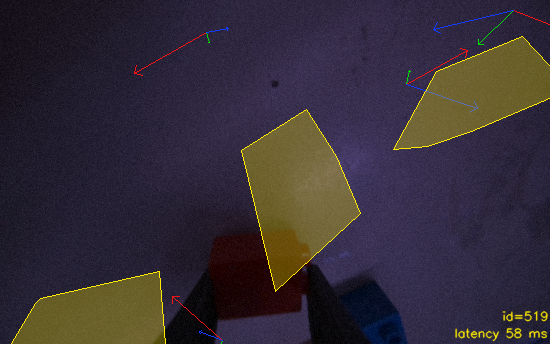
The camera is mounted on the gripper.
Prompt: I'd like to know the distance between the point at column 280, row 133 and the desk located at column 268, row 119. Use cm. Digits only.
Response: 0.8

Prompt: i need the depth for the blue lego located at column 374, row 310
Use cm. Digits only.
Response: 9.7

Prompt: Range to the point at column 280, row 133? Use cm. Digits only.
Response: 8.7

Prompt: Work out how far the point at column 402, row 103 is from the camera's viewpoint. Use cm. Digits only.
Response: 8.8

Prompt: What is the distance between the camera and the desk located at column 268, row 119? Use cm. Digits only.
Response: 8.5

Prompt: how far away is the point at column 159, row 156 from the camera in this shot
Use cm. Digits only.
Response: 8.5

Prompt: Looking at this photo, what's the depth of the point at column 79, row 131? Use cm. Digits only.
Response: 8.0

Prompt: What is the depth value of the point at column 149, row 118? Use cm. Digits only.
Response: 8.1

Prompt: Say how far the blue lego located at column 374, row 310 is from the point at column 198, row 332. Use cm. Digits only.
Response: 8.5

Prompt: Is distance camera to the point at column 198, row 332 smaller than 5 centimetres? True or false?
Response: false

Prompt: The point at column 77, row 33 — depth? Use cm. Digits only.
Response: 7.2

